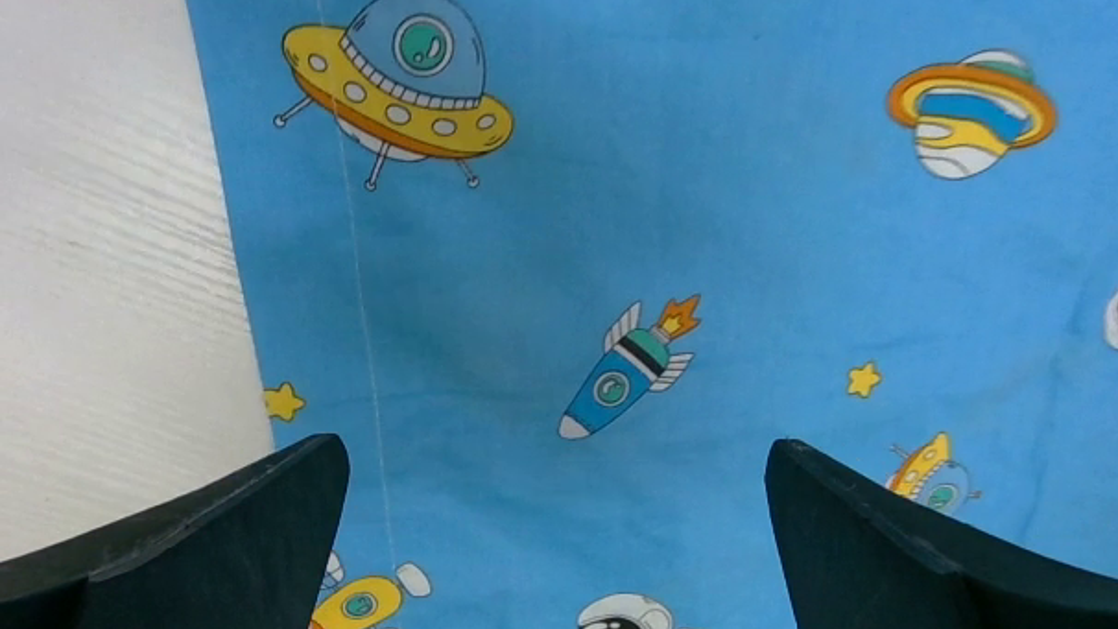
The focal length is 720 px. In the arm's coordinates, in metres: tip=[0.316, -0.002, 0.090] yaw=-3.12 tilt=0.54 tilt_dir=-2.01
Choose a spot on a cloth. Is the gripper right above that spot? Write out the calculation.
Cloth: at (701, 229)
Spot straight below the gripper: (503, 335)
Error right in the picture ≈ 0.060 m
Error up in the picture ≈ 0.029 m
Picture right, in the arm's axes = (cos(yaw), sin(yaw)) = (cos(-3.12), sin(-3.12)) = (-1.000, -0.022)
Picture up, in the arm's axes = (-sin(yaw), cos(yaw)) = (0.022, -1.000)
Move = error right * picture right + error up * picture up = 0.060 * (-1.000, -0.022) + 0.029 * (0.022, -1.000) = (-0.059, -0.030) m
Target = tip + move = (0.316, -0.002) + (-0.059, -0.030) = (0.257, -0.032) m
Distance to move = sqrt((-0.059)^2 + (-0.030)^2) = 0.066 m
Lined up (within 0.02 m)? 0.066 >= 0.02, so no
